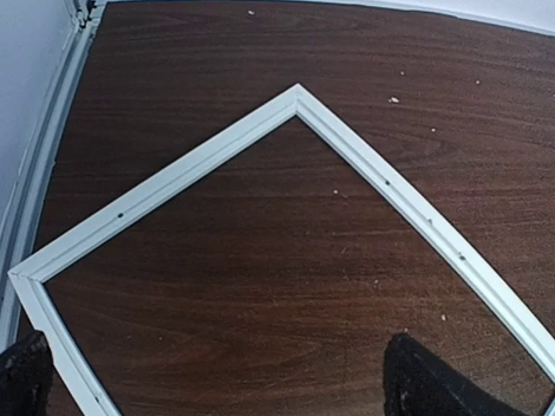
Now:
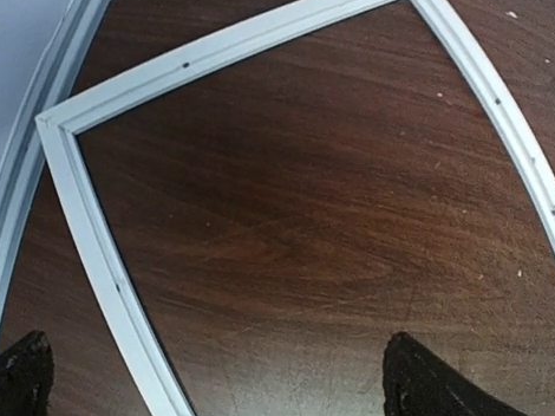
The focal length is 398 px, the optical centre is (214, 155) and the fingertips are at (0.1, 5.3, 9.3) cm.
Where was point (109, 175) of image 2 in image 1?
[75, 312]
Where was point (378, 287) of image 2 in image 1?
[312, 361]
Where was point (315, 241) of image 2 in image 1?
[250, 336]
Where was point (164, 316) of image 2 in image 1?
out of view
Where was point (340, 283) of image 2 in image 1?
[278, 364]
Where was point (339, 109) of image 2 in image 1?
[250, 226]
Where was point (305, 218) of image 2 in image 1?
[237, 319]
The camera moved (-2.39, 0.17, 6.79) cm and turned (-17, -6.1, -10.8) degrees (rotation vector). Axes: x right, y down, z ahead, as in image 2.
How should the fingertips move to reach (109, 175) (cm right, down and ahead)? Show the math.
Same point in image 1: (75, 312)
Lens distortion: too large to triangulate
Estimated depth ≈ 26.8 cm
Right of the camera = (x - centre x) · depth / focal length = (109 - 214) · 26.8 / 398 = -7.1 cm
Down from the camera = (y - centre y) · depth / focal length = (175 - 155) · 26.8 / 398 = 1.3 cm
Offset = (right, down, depth) - fingertips = (-7.1, 1.3, 26.8) - (0.1, 5.3, 9.3) = (-7.2, -4.0, 17.5) cm
Between the fingers? no
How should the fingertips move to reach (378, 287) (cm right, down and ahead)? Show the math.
Same point in image 1: (312, 361)
Lens distortion: too large to triangulate
Estimated depth ≈ 23.8 cm
Right of the camera ≈ 10.9 cm
Down from the camera ≈ 8.8 cm
Offset = (right, down, depth) - fingertips = (10.9, 8.8, 23.8) - (0.1, 5.3, 9.3) = (10.8, 3.5, 14.5) cm
Between the fingers? no
